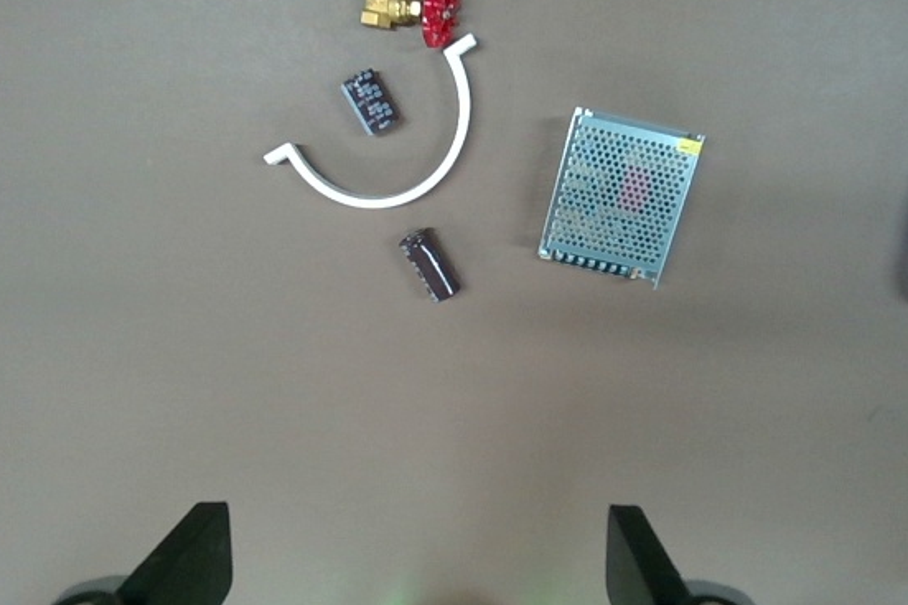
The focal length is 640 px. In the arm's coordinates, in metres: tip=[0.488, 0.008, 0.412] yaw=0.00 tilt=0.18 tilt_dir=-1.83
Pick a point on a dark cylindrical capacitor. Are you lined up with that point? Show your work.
Dark cylindrical capacitor: at (430, 262)
Where the gripper would land: (468, 245)
Gap right in the picture: about -0.032 m
Gap up in the picture: about -0.011 m
Picture right, in the arm's axes = (cos(yaw), sin(yaw)) = (cos(0.00), sin(0.00)) = (1.000, 0.000)
Picture up, in the arm's axes = (-sin(yaw), cos(yaw)) = (0.000, 1.000)
Move = gap right * picture right + gap up * picture up = -0.032 * (1.000, 0.000) + (-0.011) * (0.000, 1.000) = (-0.032, -0.011) m
Target = tip + move = (0.488, 0.008) + (-0.032, -0.011) = (0.456, -0.003) m
Distance to move = sqrt((-0.032)^2 + (-0.011)^2) = 0.034 m
Lined up (within 0.02 m)? 0.034 >= 0.02, so no
